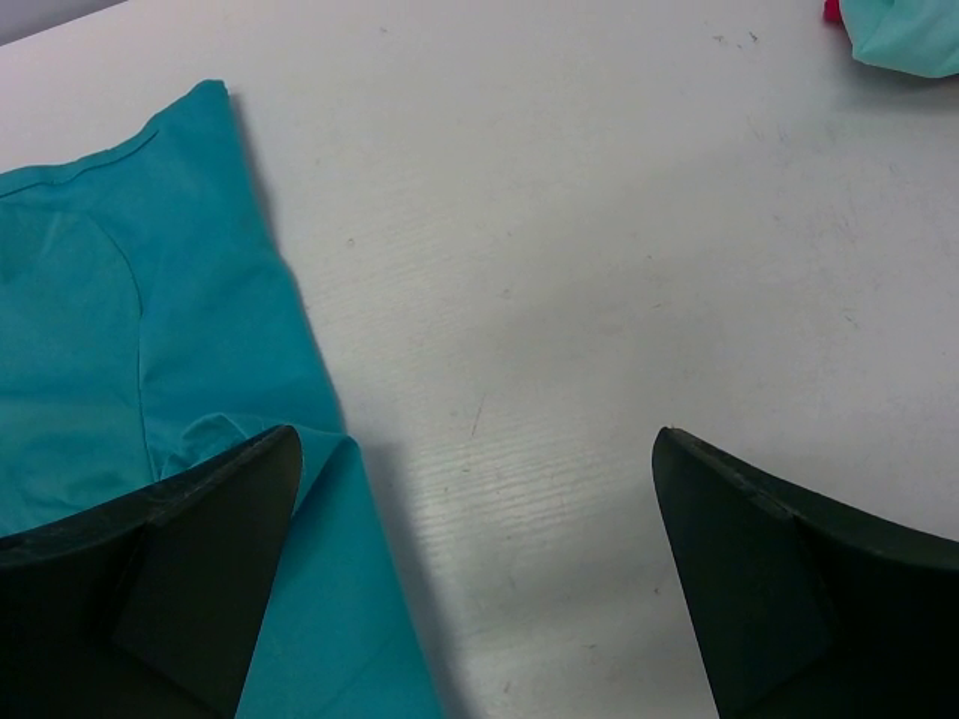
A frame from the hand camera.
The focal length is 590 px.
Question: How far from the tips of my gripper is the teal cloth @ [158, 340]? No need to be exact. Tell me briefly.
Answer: Distance from the fingertips to the teal cloth @ [158, 340]: 209 millimetres.

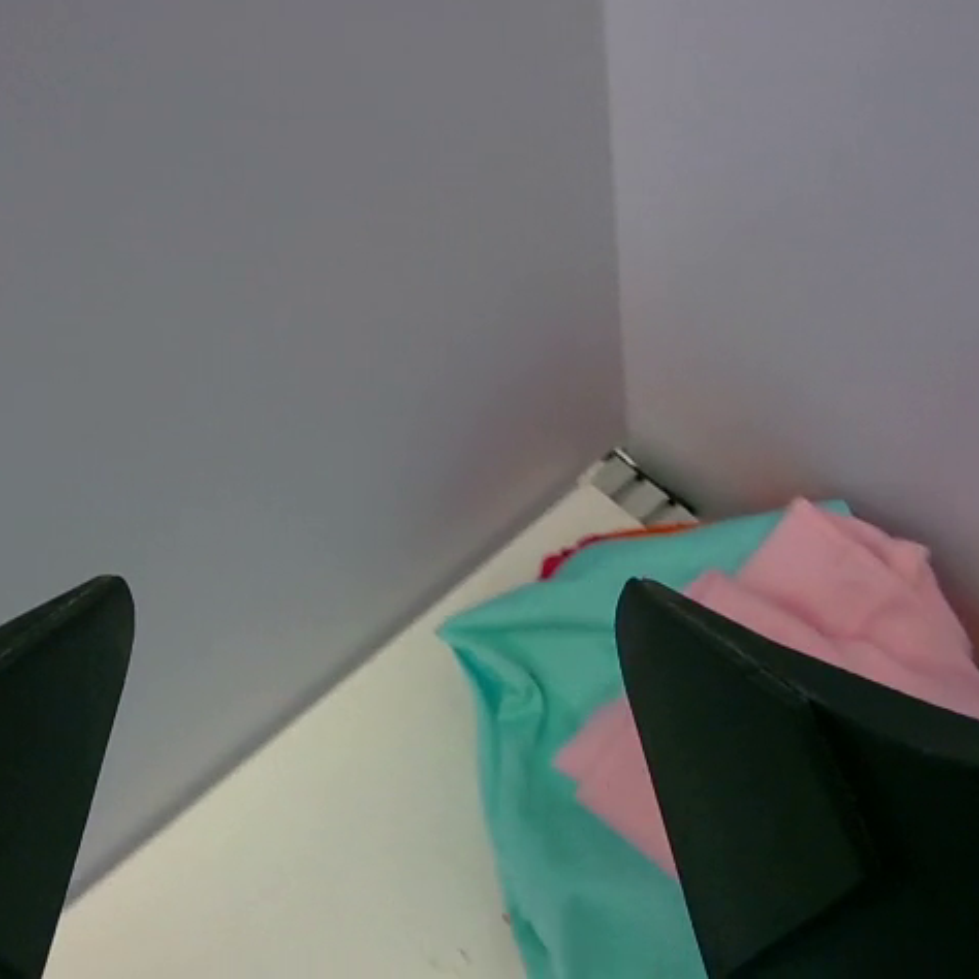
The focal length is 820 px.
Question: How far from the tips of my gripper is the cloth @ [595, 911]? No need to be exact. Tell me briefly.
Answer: Distance from the fingertips to the cloth @ [595, 911]: 307 millimetres.

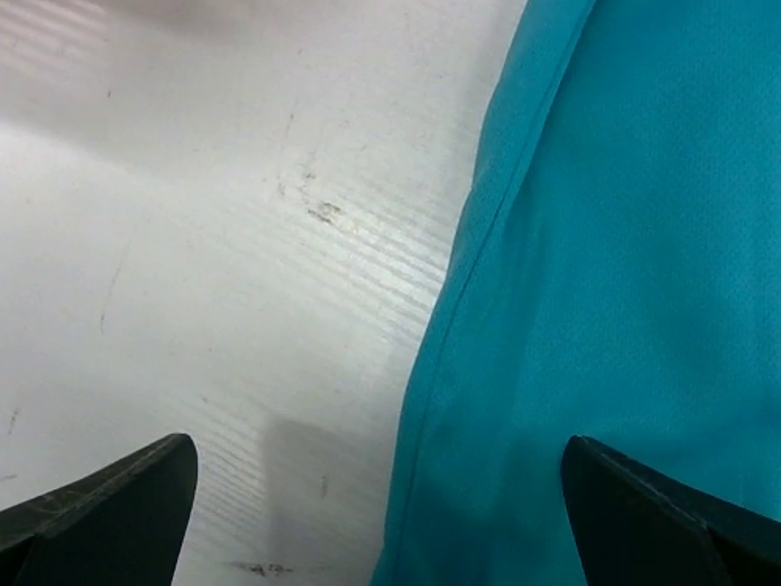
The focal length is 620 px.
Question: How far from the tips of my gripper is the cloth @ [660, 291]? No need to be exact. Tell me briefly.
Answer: Distance from the fingertips to the cloth @ [660, 291]: 85 millimetres.

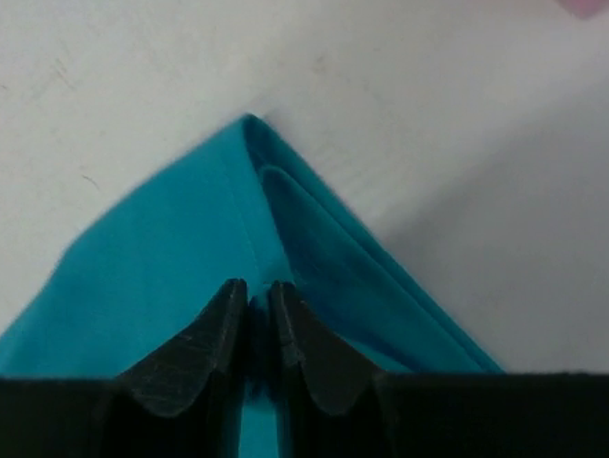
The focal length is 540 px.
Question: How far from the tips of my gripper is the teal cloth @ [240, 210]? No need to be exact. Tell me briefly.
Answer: Distance from the fingertips to the teal cloth @ [240, 210]: 43 millimetres.

